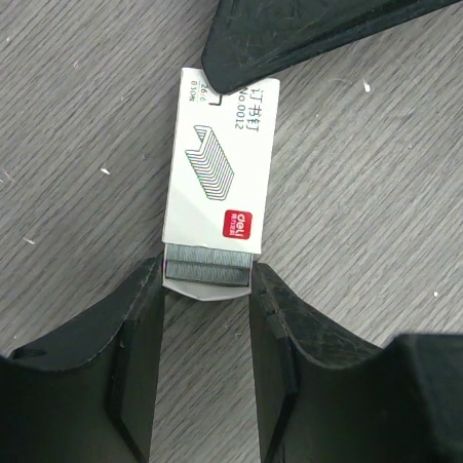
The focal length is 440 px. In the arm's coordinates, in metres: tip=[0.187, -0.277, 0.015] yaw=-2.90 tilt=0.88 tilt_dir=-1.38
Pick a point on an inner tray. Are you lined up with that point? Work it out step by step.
Inner tray: pixel (208, 292)
Going straight down, the gripper lands at: (202, 271)
Gap right in the picture ≈ 0.001 m
Gap up in the picture ≈ -0.004 m
Picture right, in the arm's axes = (cos(yaw), sin(yaw)) = (cos(-2.90), sin(-2.90)) = (-0.971, -0.239)
Picture up, in the arm's axes = (-sin(yaw), cos(yaw)) = (0.239, -0.971)
Move = gap right × picture right + gap up × picture up = 0.001 × (-0.971, -0.239) + (-0.004) × (0.239, -0.971) = (-0.002, 0.004) m
New position = tip + move = (0.187, -0.277) + (-0.002, 0.004) = (0.185, -0.273) m
Distance to move = √((-0.002)² + 0.004²) = 0.004 m
Lined up (within 0.02 m)? 0.004 < 0.02, so yes
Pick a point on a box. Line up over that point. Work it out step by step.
Box: pixel (219, 175)
Going straight down, the gripper lands at: (202, 271)
Gap right in the picture ≈ 0.004 m
Gap up in the picture ≈ 0.032 m
Picture right, in the arm's axes = (cos(yaw), sin(yaw)) = (cos(-2.90), sin(-2.90)) = (-0.971, -0.239)
Picture up, in the arm's axes = (-sin(yaw), cos(yaw)) = (0.239, -0.971)
Move = gap right × picture right + gap up × picture up = 0.004 × (-0.971, -0.239) + 0.032 × (0.239, -0.971) = (0.004, -0.032) m
New position = tip + move = (0.187, -0.277) + (0.004, -0.032) = (0.191, -0.309) m
Distance to move = √(0.004² + (-0.032)²) = 0.032 m
Already lined up (within 0.02 m)? 0.032 ≥ 0.02, so no
